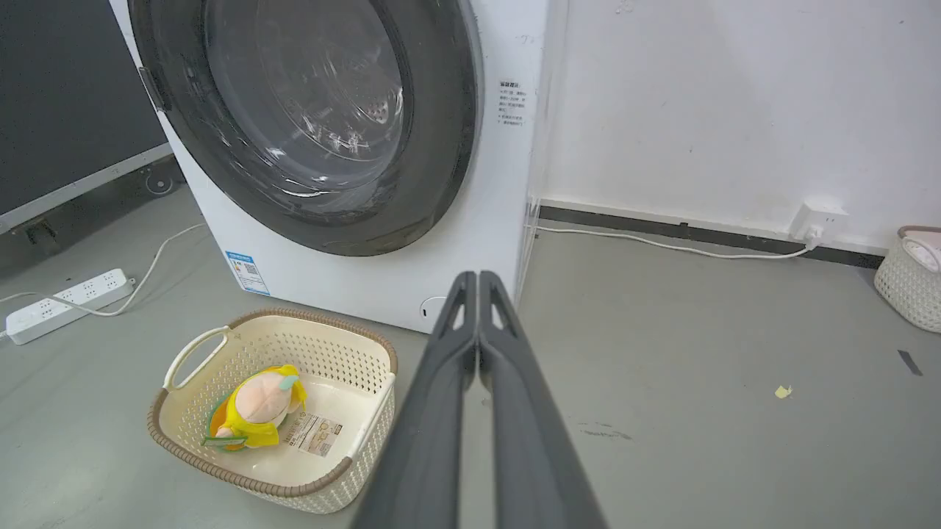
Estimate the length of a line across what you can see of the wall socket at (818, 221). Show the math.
True span ≈ 10.9 cm
Edge pixels: (798, 213), (841, 230)
Span in pixels = √((841 − 798)² + (230 − 213)²) = 46 px
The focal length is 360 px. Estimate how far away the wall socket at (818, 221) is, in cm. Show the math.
Distance from the camera = focal length × true span ÷ span in pixels = 360 × 10.9 ÷ 46 = 85.3 cm
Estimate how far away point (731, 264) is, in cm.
91.4
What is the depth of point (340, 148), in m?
0.539
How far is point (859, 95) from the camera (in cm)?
69.5
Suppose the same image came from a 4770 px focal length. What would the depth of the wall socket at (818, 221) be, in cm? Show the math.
Distance from the camera = focal length × true span ÷ span in pixels = 4770 × 10.9 ÷ 46 = 1130.3 cm
